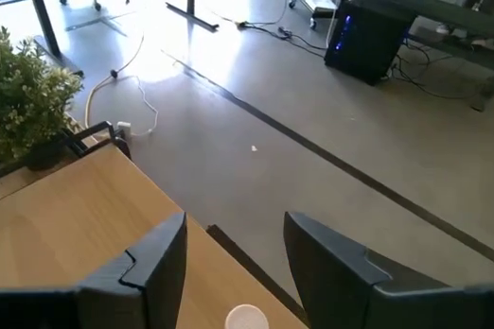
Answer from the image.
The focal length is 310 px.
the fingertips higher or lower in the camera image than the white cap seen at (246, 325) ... higher
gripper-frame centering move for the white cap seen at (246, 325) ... 10mm to the right, 97mm down
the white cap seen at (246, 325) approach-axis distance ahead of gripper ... 44mm
